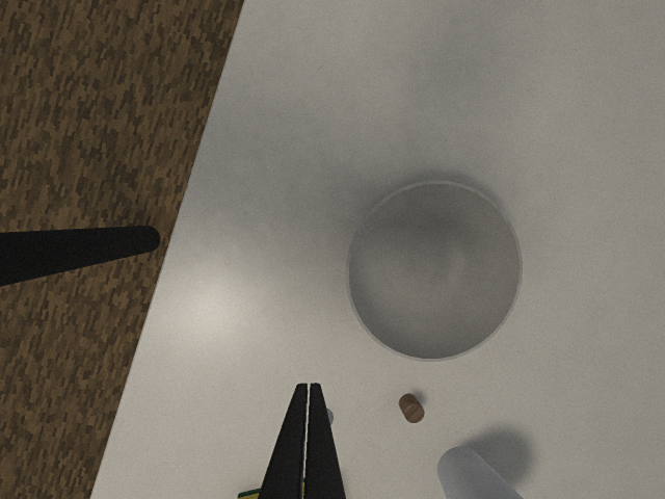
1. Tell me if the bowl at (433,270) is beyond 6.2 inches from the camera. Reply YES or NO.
YES
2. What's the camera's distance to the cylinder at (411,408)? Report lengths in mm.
I'd say 377 millimeters.
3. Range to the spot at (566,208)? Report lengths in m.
The camera is 0.399 meters from the spot at (566,208).
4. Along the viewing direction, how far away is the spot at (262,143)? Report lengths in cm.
Roughly 36.2 centimeters.
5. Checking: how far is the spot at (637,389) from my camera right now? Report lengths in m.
0.426 meters from the camera.
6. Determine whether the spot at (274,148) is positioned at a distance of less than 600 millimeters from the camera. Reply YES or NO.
YES
